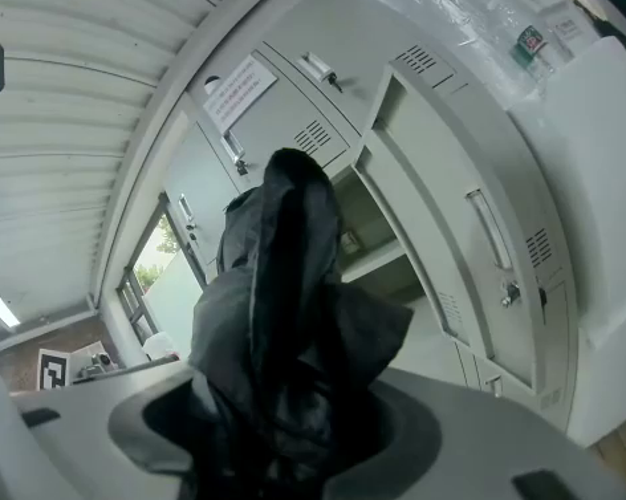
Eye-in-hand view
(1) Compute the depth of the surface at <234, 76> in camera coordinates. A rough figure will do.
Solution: Roughly 45 centimeters.
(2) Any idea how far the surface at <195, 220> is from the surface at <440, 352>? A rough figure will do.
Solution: The distance is about 79 centimeters.
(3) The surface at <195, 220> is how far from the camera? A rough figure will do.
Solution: I'd say 59 centimeters.
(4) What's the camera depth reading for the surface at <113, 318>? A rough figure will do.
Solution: Roughly 231 centimeters.
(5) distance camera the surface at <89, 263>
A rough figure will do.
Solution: That's 192 centimeters.
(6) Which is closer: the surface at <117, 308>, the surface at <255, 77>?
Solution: Going with the surface at <255, 77>.
